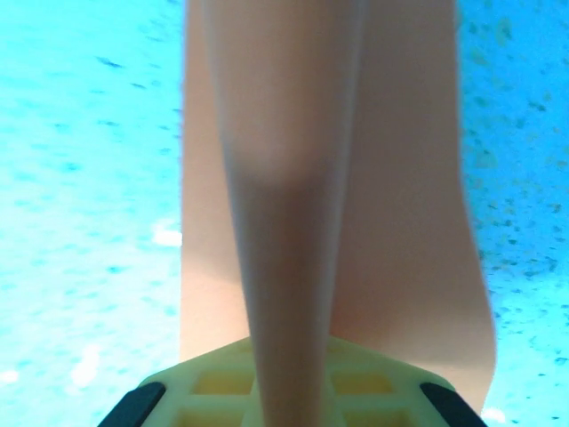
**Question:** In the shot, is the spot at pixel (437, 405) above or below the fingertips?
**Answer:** Below.

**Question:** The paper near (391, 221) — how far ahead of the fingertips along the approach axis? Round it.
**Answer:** About 2 centimeters.

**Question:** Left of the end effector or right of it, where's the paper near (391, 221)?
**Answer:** Right.

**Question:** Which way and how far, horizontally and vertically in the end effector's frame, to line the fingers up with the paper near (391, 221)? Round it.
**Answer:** Right by 3 centimeters, then up by 3 centimeters.

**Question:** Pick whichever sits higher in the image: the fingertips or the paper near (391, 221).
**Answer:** The paper near (391, 221).

